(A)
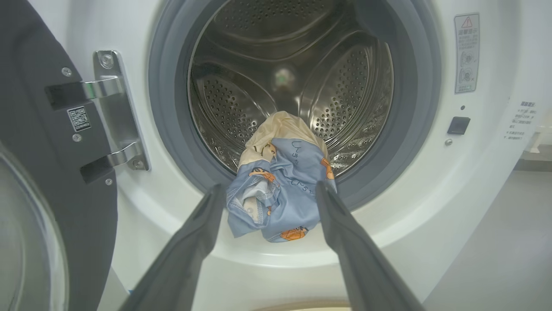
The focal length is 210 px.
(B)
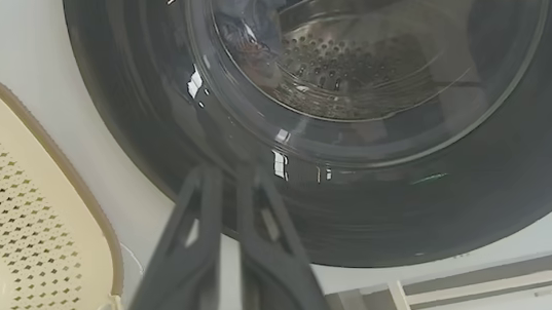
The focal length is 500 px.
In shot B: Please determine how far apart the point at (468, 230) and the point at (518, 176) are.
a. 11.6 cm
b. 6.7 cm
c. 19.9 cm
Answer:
b
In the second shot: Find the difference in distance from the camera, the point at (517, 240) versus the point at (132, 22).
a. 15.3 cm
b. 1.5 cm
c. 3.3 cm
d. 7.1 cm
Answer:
d
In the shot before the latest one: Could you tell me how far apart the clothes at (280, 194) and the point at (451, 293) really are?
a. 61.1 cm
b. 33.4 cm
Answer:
a
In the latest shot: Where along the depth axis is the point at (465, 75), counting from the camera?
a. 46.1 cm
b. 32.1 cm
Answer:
a
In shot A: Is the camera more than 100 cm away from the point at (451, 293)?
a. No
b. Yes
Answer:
a
